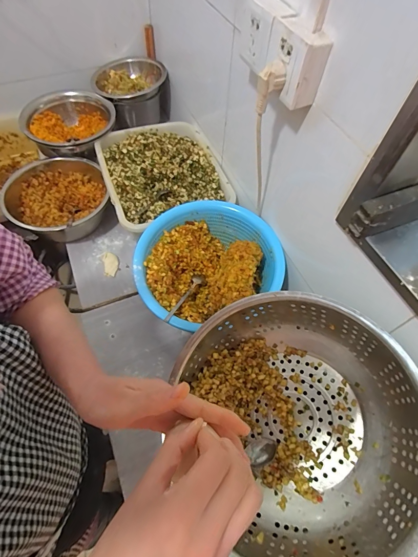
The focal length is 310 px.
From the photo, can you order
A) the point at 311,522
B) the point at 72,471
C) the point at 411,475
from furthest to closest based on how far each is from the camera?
the point at 311,522 > the point at 411,475 > the point at 72,471

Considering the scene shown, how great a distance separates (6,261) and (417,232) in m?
0.555

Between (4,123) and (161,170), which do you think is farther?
(4,123)

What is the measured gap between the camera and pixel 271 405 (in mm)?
577

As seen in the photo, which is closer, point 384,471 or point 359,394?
point 384,471

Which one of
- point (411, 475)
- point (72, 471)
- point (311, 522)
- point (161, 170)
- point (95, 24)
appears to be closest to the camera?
point (72, 471)

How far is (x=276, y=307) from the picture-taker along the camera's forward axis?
58.1cm

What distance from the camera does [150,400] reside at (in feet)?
0.847

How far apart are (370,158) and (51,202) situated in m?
0.815

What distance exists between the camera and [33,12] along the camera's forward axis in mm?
1039

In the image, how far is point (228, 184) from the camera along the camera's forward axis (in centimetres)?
83.2

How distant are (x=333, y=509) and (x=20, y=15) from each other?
1.586m

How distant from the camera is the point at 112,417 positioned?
264 millimetres

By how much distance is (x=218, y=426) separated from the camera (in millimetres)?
274

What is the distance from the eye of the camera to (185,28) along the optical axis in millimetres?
986

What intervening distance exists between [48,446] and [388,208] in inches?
20.15

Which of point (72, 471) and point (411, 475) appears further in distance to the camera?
point (411, 475)

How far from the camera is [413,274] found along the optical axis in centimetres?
42.1

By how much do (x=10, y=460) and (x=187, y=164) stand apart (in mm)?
791

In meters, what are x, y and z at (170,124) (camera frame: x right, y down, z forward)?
(-0.120, -0.478, 0.965)

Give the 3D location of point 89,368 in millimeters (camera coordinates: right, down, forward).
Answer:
(-122, 92, 318)

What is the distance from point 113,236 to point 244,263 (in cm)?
42.0

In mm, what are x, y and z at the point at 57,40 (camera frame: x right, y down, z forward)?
(-536, -841, 1097)
